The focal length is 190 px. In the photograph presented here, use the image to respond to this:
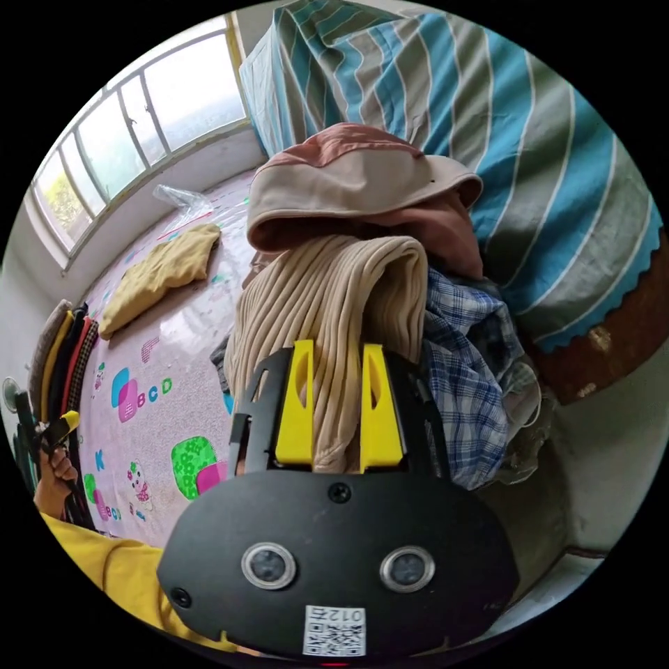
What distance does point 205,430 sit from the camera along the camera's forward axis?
35.2 centimetres

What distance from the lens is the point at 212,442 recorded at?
0.338 meters

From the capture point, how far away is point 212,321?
50.3cm

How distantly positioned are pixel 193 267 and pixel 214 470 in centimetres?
65.6

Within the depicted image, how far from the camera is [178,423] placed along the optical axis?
14.19 inches

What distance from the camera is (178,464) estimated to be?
309 mm

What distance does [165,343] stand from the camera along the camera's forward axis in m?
0.486

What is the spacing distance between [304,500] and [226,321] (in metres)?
0.551

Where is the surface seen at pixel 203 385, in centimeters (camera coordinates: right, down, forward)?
(-32.3, 10.6, 40.6)

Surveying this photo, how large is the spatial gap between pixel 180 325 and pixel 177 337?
0.049 m

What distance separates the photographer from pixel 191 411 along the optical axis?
37.5 cm

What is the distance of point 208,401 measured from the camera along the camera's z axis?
38.4 cm

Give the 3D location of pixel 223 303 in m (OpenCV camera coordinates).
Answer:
(-0.343, -0.117, 0.535)

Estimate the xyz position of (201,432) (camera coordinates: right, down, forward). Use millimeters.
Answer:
(-300, 203, 350)

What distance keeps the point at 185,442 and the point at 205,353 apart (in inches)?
9.10

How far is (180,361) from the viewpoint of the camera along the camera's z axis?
0.447 m
